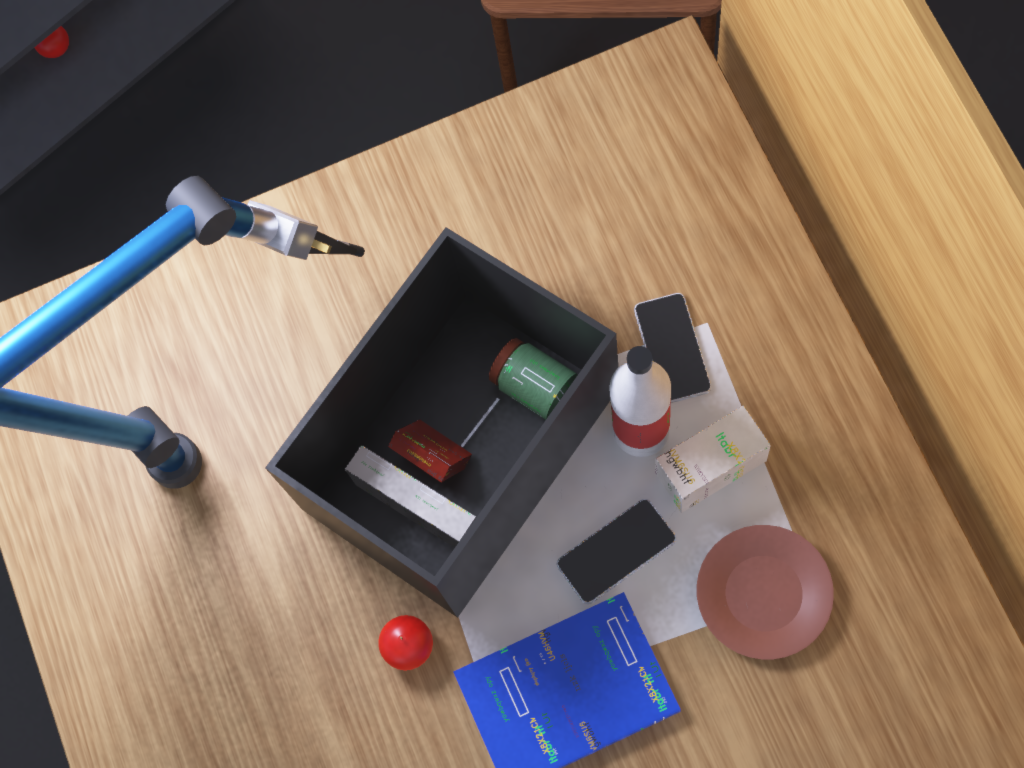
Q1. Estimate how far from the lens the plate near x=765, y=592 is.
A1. The camera is separated from the plate near x=765, y=592 by 6.9 feet.

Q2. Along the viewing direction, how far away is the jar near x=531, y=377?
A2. The camera depth at the jar near x=531, y=377 is 7.0 feet.

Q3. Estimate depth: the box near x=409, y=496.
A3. From where the picture was taken, the box near x=409, y=496 is about 6.8 feet away.

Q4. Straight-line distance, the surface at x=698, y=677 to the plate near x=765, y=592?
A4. As the crow flies, the surface at x=698, y=677 to the plate near x=765, y=592 is 0.5 feet.

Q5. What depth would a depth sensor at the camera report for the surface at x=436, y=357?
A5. The depth of the surface at x=436, y=357 is 7.3 feet.

